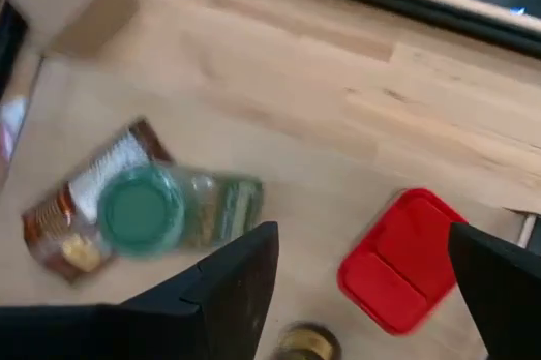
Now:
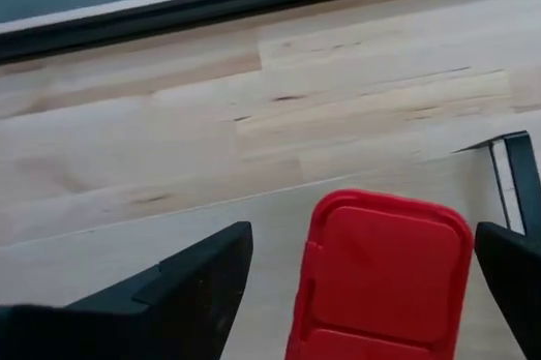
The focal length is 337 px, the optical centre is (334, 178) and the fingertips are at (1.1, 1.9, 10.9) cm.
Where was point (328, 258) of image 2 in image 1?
[400, 220]
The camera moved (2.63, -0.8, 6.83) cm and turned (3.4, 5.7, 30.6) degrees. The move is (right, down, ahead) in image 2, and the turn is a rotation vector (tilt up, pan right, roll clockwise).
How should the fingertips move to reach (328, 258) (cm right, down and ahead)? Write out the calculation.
Match in image 1: (400, 220)
Lens distortion: small
With the camera's turn undone = (400, 220) rotated by (-3.4, -5.7, -30.6) degrees = (385, 208)
Disparity in x = 385 - 328 = 57 px
Pixels from centre = 385 - 334 = 51 px
Depth = (focal length · move right - pixels from centre · move ahead) / disparity = (337 · 2.63 - 51 · 6.83) / 57 = (886.31 - 348.33) / 57 = 537.98 / 57 = 9.4 cm
Right of the camera = (x - centre x) · depth / focal length = (328 - 334) · 9.4 / 337 = -0.2 cm
Down from the camera = (y - centre y) · depth / focal length = (258 - 178) · 9.4 / 337 = 2.2 cm
From the fingertips = (right, down, depth) - fingertips = (-0.2, 2.2, 9.4) - (1.1, 1.9, 10.9) = (-1.3, 0.3, -1.5) cm
Between the fingers? yes
